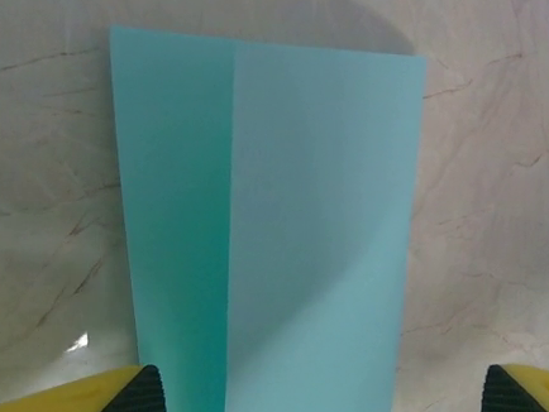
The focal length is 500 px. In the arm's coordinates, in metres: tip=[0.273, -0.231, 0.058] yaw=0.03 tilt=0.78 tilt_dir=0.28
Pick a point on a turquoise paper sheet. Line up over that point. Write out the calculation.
Turquoise paper sheet: pixel (309, 321)
Where the gripper would land: (261, 351)
Gap right in the picture ≈ 0.017 m
Gap up in the picture ≈ -0.002 m
Picture right, in the arm's axes = (cos(yaw), sin(yaw)) = (cos(0.03), sin(0.03)) = (1.000, 0.030)
Picture up, in the arm's axes = (-sin(yaw), cos(yaw)) = (-0.030, 1.000)
Move = gap right × picture right + gap up × picture up = 0.017 × (1.000, 0.030) + (-0.002) × (-0.030, 1.000) = (0.017, -0.001) m
New position = tip + move = (0.273, -0.231) + (0.017, -0.001) = (0.290, -0.232) m
Length of the move = √(0.017² + (-0.001)²) = 0.017 m
Lined up to begin with (within 0.02 m)? 0.017 < 0.02, so yes
